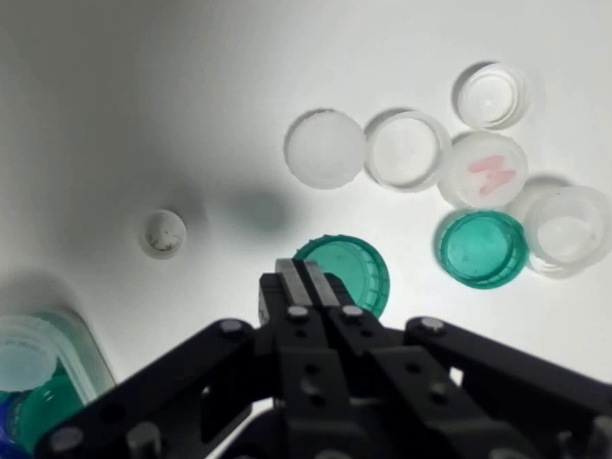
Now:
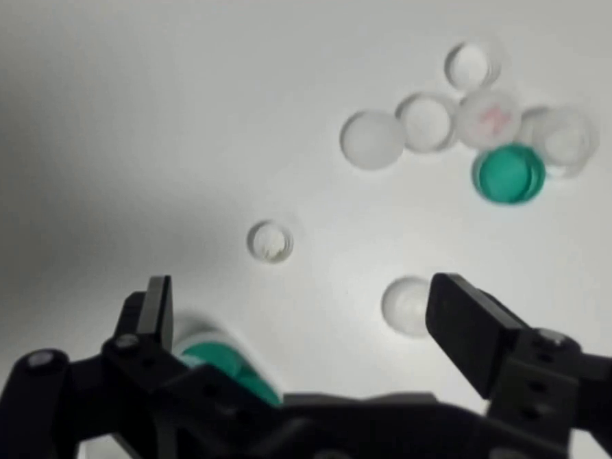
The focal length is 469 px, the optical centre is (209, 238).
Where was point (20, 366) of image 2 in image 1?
on the gripper
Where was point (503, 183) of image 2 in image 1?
[470, 255]
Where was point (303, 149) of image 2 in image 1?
[239, 132]
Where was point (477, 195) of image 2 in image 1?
[432, 259]
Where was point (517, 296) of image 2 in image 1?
hidden
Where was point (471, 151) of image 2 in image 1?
[445, 203]
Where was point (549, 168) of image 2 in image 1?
[535, 258]
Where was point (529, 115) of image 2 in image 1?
[538, 183]
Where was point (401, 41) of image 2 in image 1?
[411, 31]
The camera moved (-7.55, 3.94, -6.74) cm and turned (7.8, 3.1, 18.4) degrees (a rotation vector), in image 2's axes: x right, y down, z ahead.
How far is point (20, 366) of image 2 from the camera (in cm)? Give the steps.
In image 1: it moves with the camera, so can't triangulate
Estimated depth ≈ 10.7 cm
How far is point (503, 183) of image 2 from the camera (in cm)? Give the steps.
In image 1: (470, 255)
Lens distortion: small
Without the rotation = (470, 255) rotated by (-7.8, -3.1, -18.4) degrees = (441, 239)
Parallax in x = 441 − 503 = -62 px
Pixels from centre = 441 − 209 = 232 px
Depth = (focal length × move right − pixels from centre × move ahead) ÷ parallax = (469 × (-7.55) − 232 × (-6.74)) ÷ (-62) = (-3540.95 − (-1563.68)) ÷ (-62) = -1977.27 ÷ (-62) = 31.9 cm
